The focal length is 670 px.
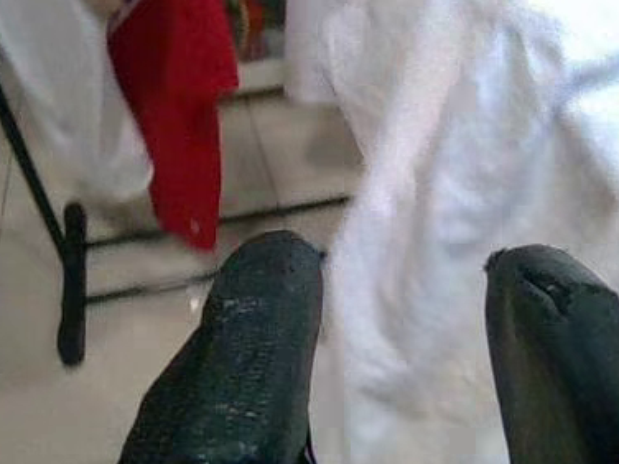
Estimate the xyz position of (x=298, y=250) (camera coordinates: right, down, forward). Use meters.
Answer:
(-0.001, 0.003, 0.090)

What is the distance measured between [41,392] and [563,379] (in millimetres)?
1069

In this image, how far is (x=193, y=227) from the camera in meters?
1.06

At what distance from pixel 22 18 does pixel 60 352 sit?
1.628 ft

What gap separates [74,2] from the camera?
77.7cm

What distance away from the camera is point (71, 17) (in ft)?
2.63

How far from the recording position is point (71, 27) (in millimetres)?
810

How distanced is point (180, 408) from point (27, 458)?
3.308ft

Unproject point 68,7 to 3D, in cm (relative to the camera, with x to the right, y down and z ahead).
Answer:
(-28.0, -26.2, 78.9)

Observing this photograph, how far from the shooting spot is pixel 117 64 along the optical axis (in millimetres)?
897

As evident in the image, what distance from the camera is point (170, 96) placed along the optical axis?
2.893 ft

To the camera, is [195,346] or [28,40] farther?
[28,40]

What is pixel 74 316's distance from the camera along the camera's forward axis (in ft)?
3.56

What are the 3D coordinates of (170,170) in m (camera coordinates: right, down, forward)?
(-0.199, -0.089, 0.974)

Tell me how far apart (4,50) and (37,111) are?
8.9cm

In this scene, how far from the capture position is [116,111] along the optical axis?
0.90 metres

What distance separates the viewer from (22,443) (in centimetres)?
96.7

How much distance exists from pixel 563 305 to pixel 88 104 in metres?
0.88
